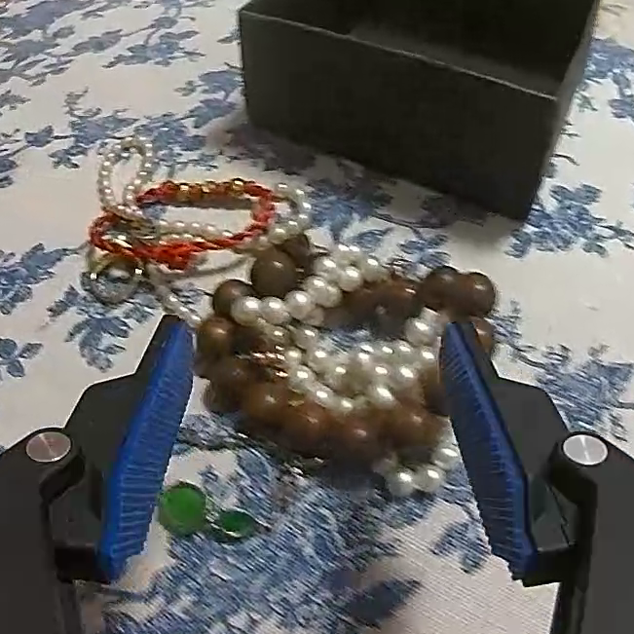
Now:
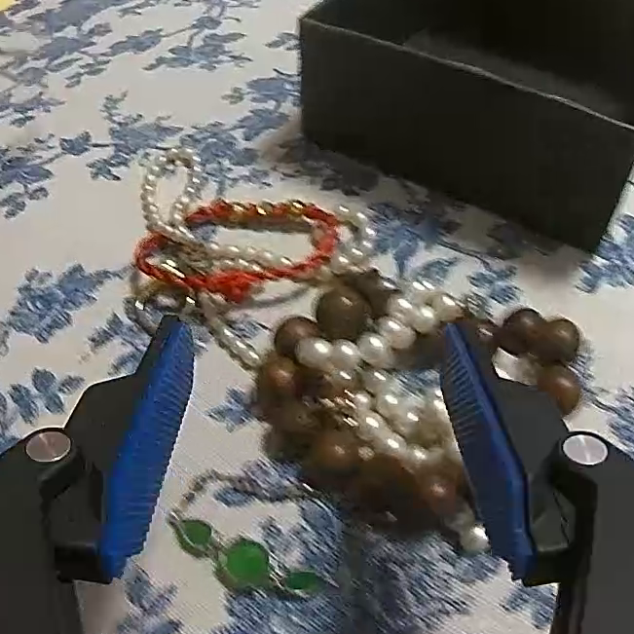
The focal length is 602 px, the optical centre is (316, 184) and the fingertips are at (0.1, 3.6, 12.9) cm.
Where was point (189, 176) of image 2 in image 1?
[141, 162]
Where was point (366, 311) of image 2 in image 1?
[297, 273]
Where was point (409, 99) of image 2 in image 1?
[339, 81]
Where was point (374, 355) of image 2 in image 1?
[301, 311]
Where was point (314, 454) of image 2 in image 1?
[247, 404]
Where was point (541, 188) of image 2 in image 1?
[473, 162]
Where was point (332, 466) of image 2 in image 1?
[264, 415]
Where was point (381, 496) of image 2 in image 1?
[309, 442]
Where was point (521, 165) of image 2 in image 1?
[447, 138]
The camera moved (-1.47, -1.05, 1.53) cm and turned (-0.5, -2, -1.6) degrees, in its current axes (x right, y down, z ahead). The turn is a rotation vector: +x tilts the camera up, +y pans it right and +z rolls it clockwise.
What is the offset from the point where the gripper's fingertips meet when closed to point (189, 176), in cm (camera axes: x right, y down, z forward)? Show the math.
Match in image 1: (141, 162)
Lens distortion: too large to triangulate
Depth ≈ 23.6 cm
Right of the camera = (x - centre x) * depth / focal length = (189 - 316) * 23.6 / 602 = -5.0 cm
Down from the camera = (y - centre y) * depth / focal length = (176 - 184) * 23.6 / 602 = -0.3 cm
From the fingertips = (right, down, depth) - fingertips = (-5.0, -0.3, 23.6) - (0.1, 3.6, 12.9) = (-5.1, -3.9, 10.7) cm
Is that point where the fingertips would close? no
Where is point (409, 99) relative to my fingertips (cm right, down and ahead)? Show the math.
Match in image 1: (339, 81)
Lens distortion: small
With the camera's turn undone = (339, 81) rotated by (0.5, 2, 1.6) degrees = (363, 76)
Disparity in x = 363 - 409 = -46 px
Pixels from centre = 363 - 316 = 47 px
Depth = (focal length * move right - pixels from centre * move ahead) / disparity = (602 * (-1.47) - 47 * 1.53) / (-46) = (-884.94 - 71.91) / (-46) = -956.85 / (-46) = 20.8 cm
Right of the camera = (x - centre x) * depth / focal length = (409 - 316) * 20.8 / 602 = 3.2 cm
Down from the camera = (y - centre y) * depth / focal length = (99 - 184) * 20.8 / 602 = -2.9 cm
From the fingertips = (right, down, depth) - fingertips = (3.2, -2.9, 20.8) - (0.1, 3.6, 12.9) = (3.1, -6.5, 7.9) cm
Is that point where the fingertips would close? no
